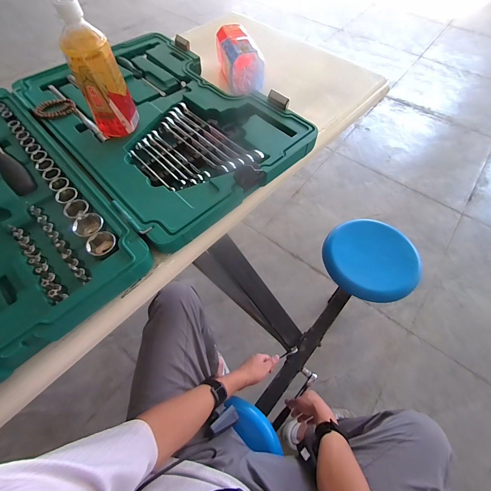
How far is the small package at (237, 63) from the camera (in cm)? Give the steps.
Opposite edges: (228, 23), (250, 93)
True size across the view ≈ 17.3 cm
Size in the image = √((250 − 228)² + (93 − 23)²) = 73 px
Focal length ≈ 260 px
Depth = focal length × true size ÷ size in the image = 260 × 17.3 ÷ 73 = 61.6 cm
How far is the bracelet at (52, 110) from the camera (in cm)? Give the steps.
Opposite edges: (34, 114), (75, 104)
True size across the view ≈ 8.4 cm
Size in the image = √((75 − 34)² + (114 − 104)²) = 42 px
Depth = focal length × true size ÷ size in the image = 260 × 8.4 ÷ 42 = 52.0 cm
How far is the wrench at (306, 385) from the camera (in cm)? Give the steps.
Opposite edges: (310, 370), (276, 431)
True size across the view ≈ 18.9 cm
Size in the image = √((310 − 276)² + (431 − 370)²) = 70 px
Depth = focal length × true size ÷ size in the image = 260 × 18.9 ÷ 70 = 70.2 cm
